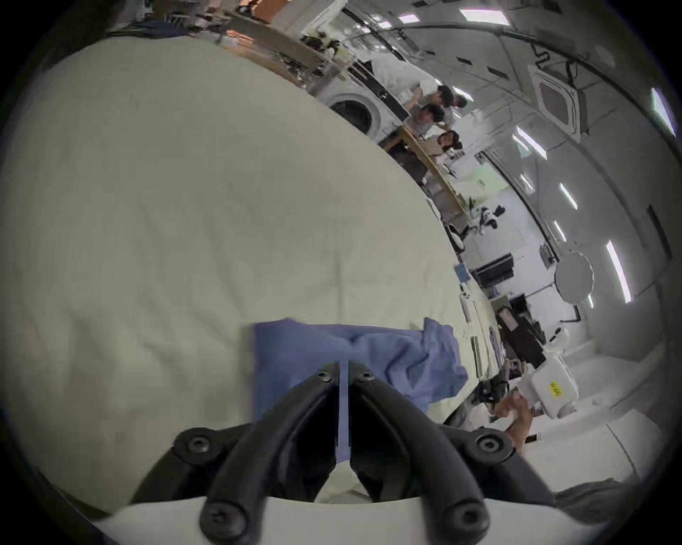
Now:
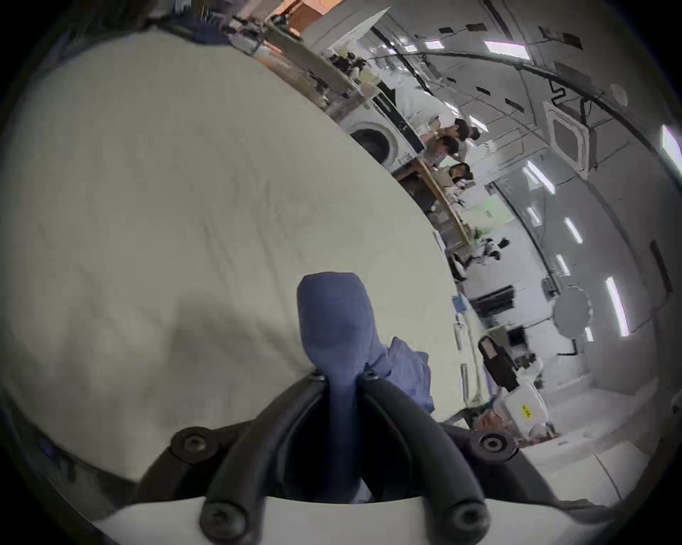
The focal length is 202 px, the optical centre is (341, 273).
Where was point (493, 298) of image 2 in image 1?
[492, 268]
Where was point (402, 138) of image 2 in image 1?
[384, 106]
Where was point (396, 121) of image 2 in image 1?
[375, 89]
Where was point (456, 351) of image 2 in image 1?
[465, 323]
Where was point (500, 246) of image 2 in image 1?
[496, 214]
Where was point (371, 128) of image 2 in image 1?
[350, 100]
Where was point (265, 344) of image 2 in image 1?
[207, 337]
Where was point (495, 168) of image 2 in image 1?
[483, 137]
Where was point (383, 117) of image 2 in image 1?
[361, 87]
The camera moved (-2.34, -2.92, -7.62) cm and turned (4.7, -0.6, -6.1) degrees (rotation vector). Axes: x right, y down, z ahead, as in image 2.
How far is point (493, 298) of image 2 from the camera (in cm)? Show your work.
Same point in image 1: (492, 268)
Lens distortion: too large to triangulate
Depth ~ 497.1 cm
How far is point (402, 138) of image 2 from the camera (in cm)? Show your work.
Same point in image 1: (384, 106)
Lens distortion: too large to triangulate
Depth ~ 121.3 cm
